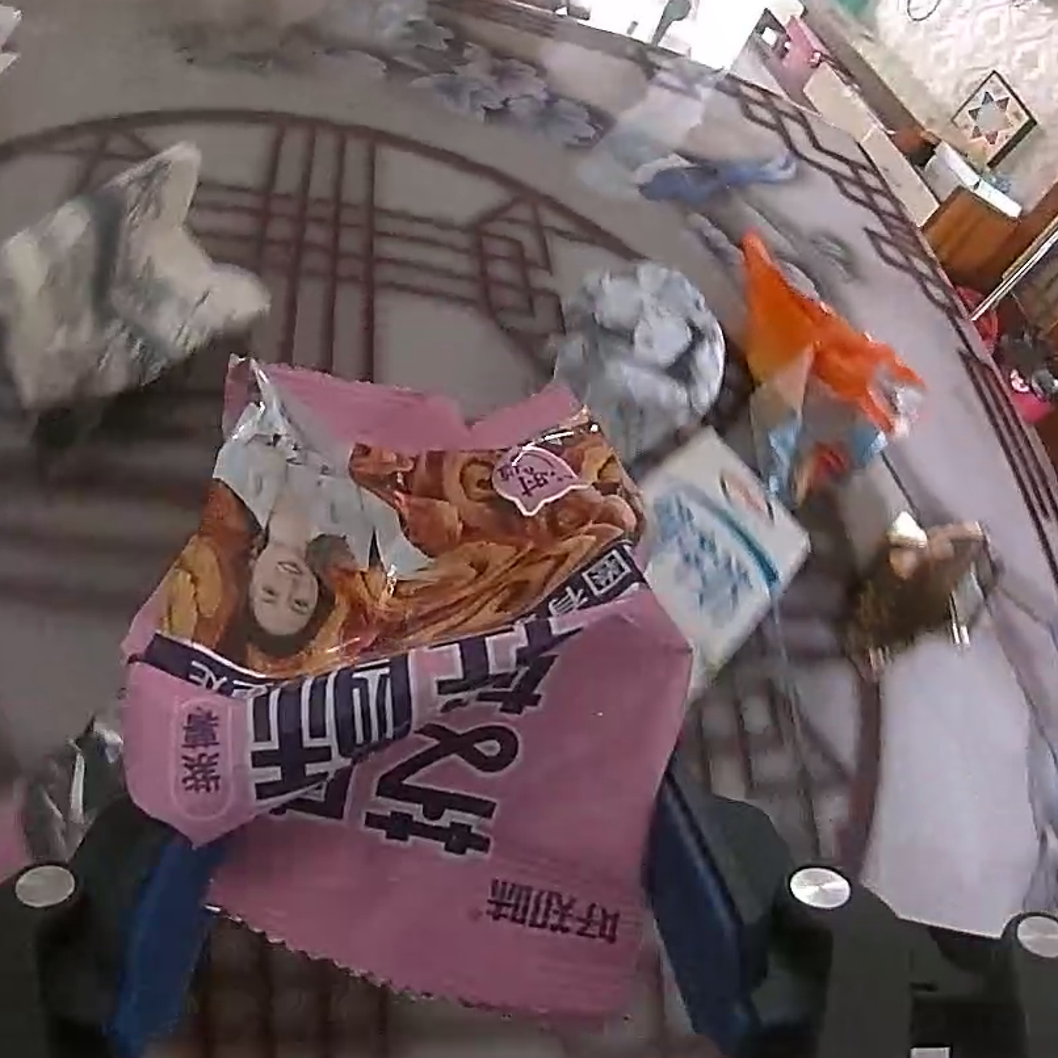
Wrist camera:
(1) 200 millimeters of clearance, enough for the pink snack wrapper @ (x=399, y=658)?
Solution: Yep.
(2) checking depth order, the pink snack wrapper @ (x=399, y=658) or the blue-and-white carton @ (x=721, y=554) nearer the camera?
Solution: pink snack wrapper
